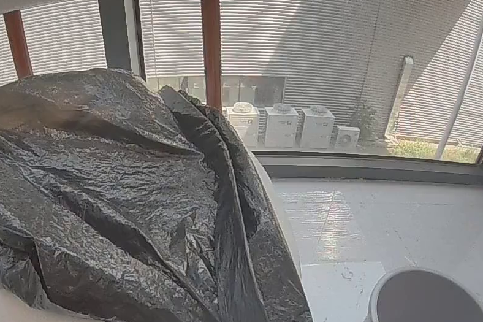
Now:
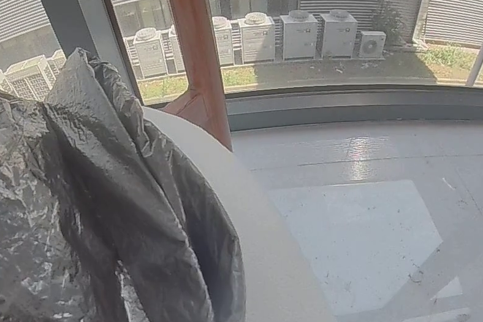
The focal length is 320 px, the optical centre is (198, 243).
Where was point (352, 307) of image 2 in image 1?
hidden
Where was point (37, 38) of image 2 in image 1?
hidden
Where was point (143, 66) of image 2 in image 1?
hidden
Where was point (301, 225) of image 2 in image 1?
hidden
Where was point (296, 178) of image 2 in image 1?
hidden
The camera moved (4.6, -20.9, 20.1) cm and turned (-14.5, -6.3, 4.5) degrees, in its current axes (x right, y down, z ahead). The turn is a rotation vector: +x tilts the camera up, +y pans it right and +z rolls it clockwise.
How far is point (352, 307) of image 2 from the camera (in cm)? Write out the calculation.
In image 1: hidden, so can't triangulate
Estimated depth ≈ 50.9 cm
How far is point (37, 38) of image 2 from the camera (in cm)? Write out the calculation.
In image 1: hidden, so can't triangulate
Estimated depth ≈ 58.8 cm
